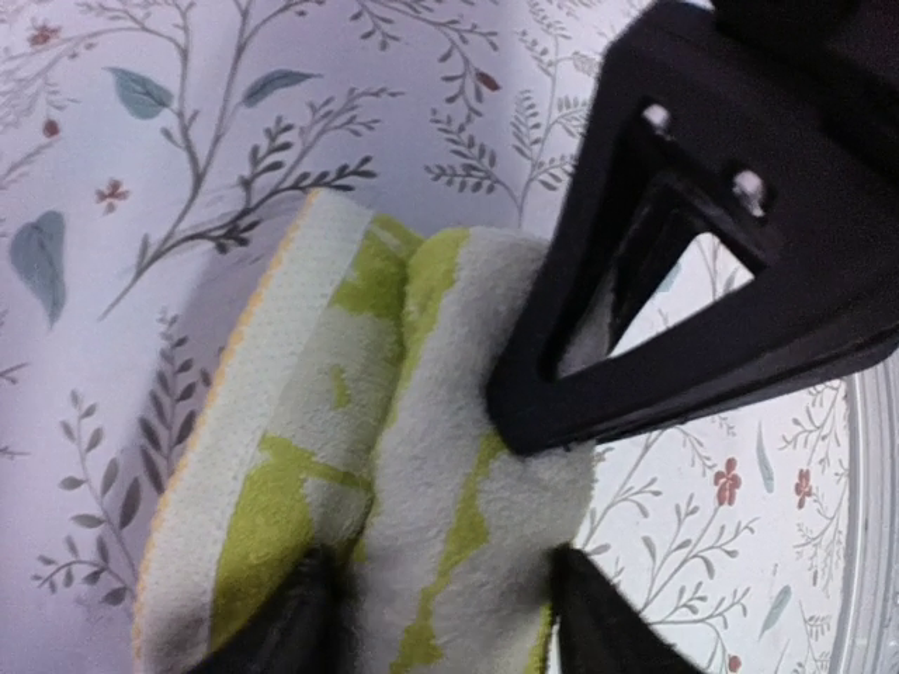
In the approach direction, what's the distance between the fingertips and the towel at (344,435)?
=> 1.3 centimeters.
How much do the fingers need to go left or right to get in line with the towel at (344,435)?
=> Left by 2.1 centimeters.
